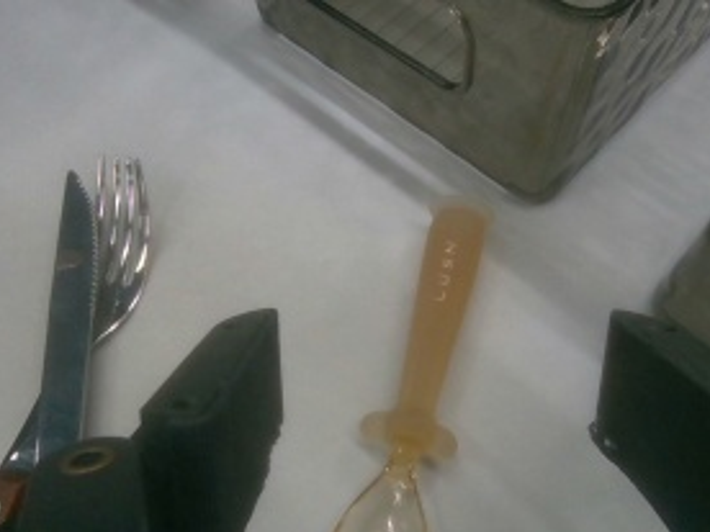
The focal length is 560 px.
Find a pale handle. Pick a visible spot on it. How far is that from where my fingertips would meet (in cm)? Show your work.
Where the fingertips would meet: pixel (434, 341), depth ≈ 11.2 cm
Pale handle: pixel (407, 427), depth ≈ 15.6 cm
Ahead = object depth − fingertip depth = 15.6 − 11.2 = 4.4 cm
Right of the fingertips ≈ -0.4 cm
Down from the fingertips ≈ 2.7 cm
Distance = √(ahead² + right² + down²) = √(4.4² + (-0.4)² + 2.7²) = 5.2 cm
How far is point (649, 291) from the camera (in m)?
0.178
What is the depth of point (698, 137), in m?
0.201
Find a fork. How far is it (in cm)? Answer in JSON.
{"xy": [124, 227], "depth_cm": 20.0}
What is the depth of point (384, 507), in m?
0.154
